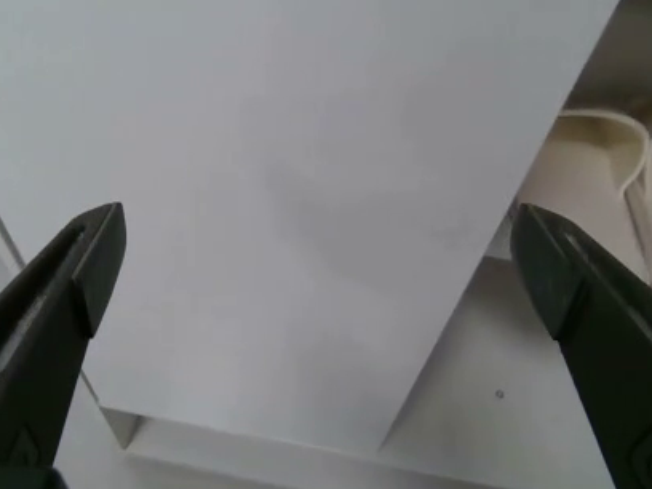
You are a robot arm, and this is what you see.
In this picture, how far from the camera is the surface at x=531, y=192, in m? 0.34m
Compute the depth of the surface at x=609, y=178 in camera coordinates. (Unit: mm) 340mm
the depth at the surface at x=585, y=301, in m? 0.10m
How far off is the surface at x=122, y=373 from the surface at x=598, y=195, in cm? 38cm
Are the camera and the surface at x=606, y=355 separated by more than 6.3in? nope
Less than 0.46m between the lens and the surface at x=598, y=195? yep
